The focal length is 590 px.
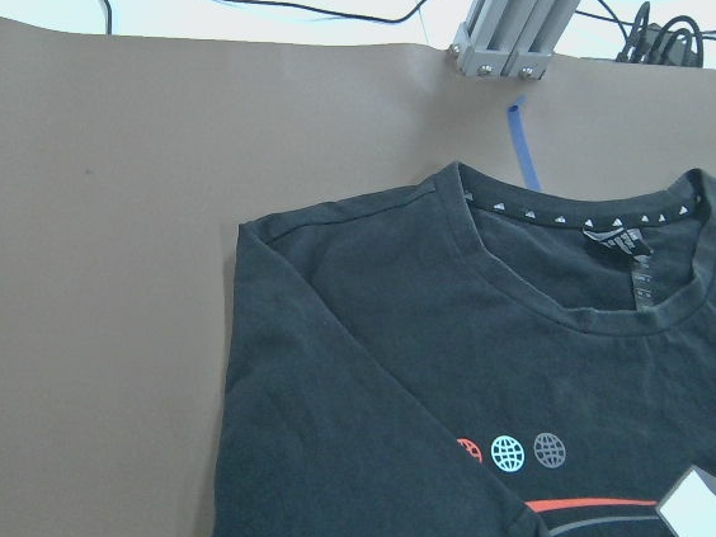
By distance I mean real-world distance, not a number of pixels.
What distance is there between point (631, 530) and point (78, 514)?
0.261m

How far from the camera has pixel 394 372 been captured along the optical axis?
30.9 cm

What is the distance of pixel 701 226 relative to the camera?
1.312ft

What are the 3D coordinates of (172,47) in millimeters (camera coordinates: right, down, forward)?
(-126, -150, 403)

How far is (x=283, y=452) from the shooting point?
0.895 ft

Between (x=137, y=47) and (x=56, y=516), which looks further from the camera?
(x=137, y=47)

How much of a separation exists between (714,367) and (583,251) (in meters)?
0.100

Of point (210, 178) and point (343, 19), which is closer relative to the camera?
point (210, 178)

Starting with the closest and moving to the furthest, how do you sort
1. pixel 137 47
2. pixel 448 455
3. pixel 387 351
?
pixel 448 455 → pixel 387 351 → pixel 137 47

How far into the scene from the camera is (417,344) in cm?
31.9

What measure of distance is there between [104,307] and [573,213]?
288 mm

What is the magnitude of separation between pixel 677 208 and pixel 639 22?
0.784 ft

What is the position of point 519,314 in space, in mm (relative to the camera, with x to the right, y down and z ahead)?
(92, 26, 338)

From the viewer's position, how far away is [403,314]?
32.7 centimetres

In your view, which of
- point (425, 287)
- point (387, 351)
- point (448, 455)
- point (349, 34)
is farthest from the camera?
point (349, 34)

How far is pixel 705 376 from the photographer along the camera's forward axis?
1.122 feet

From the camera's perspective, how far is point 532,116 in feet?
1.413

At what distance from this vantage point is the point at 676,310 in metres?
0.359

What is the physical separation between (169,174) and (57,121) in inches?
3.01

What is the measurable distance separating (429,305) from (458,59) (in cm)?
20.2

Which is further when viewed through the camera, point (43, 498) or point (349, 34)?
point (349, 34)

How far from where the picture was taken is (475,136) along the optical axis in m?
0.411

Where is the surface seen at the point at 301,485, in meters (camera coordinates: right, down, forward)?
(-0.026, 0.100, 0.269)
